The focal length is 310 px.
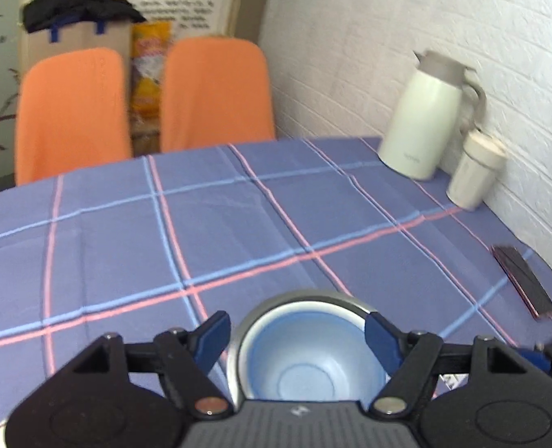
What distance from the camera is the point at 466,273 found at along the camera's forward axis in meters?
0.358

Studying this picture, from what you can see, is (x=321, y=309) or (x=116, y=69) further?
(x=116, y=69)

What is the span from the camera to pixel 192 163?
463mm

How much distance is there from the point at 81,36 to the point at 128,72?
0.826 ft

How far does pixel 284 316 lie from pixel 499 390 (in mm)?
185

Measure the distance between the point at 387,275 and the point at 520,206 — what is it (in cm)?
37.3

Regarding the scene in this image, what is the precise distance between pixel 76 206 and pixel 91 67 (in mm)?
544

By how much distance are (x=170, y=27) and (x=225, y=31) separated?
248mm

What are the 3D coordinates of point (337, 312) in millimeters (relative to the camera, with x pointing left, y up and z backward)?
(-48, -70, -232)

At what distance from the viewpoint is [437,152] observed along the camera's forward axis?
0.520 m

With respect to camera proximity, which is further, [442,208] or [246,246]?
[442,208]

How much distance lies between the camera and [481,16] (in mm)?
405

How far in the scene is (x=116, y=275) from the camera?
0.911 feet

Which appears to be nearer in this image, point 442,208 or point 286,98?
point 442,208

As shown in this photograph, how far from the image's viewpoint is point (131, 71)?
96.4cm

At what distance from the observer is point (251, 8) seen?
109.3cm

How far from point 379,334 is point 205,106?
0.883 meters

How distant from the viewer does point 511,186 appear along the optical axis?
460mm

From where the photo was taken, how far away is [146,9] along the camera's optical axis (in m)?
0.914

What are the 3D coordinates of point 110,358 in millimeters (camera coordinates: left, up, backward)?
(50, -39, -74)

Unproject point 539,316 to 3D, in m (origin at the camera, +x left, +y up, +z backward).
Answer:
(-0.380, -0.128, -0.300)

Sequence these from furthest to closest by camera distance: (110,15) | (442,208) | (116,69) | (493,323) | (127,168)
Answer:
(110,15)
(116,69)
(442,208)
(127,168)
(493,323)

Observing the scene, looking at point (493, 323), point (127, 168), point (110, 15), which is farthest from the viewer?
point (110, 15)
